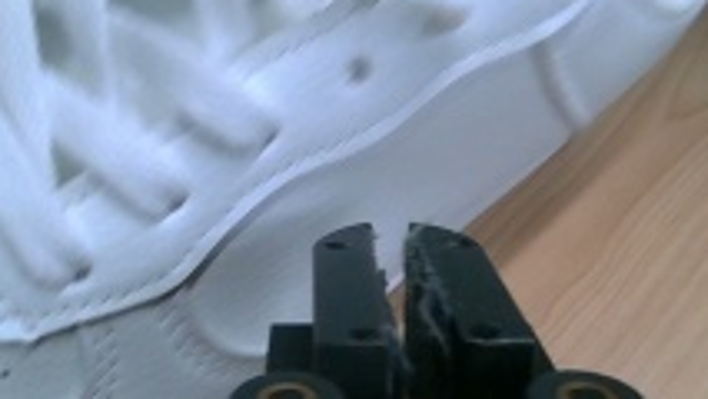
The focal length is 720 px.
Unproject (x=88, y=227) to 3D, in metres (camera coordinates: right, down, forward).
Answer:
(-0.035, 0.004, 0.094)

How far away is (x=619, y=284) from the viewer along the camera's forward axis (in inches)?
8.56

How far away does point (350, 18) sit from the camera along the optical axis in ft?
0.317

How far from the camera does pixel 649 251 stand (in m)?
0.227

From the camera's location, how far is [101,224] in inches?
3.71

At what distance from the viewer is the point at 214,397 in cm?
12.0

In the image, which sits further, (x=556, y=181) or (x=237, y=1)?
(x=556, y=181)

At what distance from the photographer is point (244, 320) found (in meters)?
0.113

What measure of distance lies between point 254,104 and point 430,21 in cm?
2.6

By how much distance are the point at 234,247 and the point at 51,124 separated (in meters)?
0.029

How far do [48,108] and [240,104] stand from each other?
0.024 metres

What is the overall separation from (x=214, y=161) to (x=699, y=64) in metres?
0.231

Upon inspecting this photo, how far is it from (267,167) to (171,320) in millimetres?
27

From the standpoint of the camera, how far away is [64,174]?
0.092 meters

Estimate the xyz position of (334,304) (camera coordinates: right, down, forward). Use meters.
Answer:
(-0.002, 0.012, 0.084)

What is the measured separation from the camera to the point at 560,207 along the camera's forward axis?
0.729 ft

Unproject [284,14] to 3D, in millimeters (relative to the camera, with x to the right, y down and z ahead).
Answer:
(-9, -24, 96)

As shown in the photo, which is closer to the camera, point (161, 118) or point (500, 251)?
point (161, 118)

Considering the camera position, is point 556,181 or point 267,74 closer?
point 267,74

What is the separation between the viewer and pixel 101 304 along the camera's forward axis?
9.7 centimetres

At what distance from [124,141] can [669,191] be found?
0.651 ft
